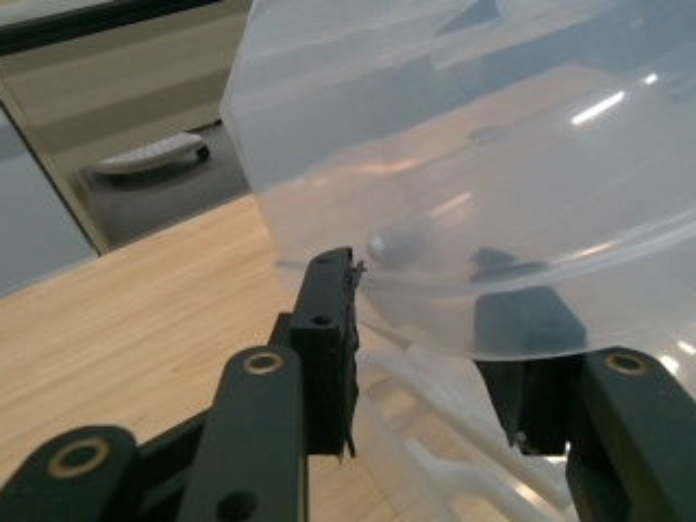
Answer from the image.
<question>Tell me whether the point at (x=140, y=307) is closer to the camera than the point at (x=536, y=412).</question>
<answer>no</answer>
<question>Which one is closer up, the point at (x=594, y=412) or the point at (x=166, y=22)?</question>
<answer>the point at (x=594, y=412)</answer>
<question>Assess if the point at (x=668, y=401) is at a larger distance from the camera than the point at (x=253, y=272).</question>
<answer>no</answer>
<question>distance camera the point at (x=272, y=379)
[mm]</question>
<answer>68 mm</answer>
<question>Now find how far the point at (x=272, y=379) is from the point at (x=253, y=272). [mm]</question>
<answer>339 mm</answer>
